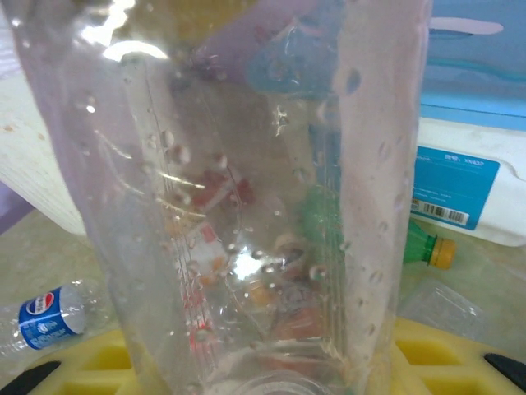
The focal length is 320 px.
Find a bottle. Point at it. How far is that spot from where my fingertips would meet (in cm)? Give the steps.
Where the fingertips would meet: at (271, 323), depth ≈ 9.3 cm
Bottle: at (76, 309), depth ≈ 35.0 cm
Forward = object depth − fingertip depth = 35.0 − 9.3 = 25.7 cm
Right of the fingertips ≈ -21.1 cm
Down from the fingertips ≈ 8.6 cm
Straight-line distance = √(forward² + right² + down²) = √(25.7² + (-21.1)² + 8.6²) = 34.3 cm
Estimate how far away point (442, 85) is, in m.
0.238
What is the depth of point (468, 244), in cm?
33.9
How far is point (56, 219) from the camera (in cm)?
40.3
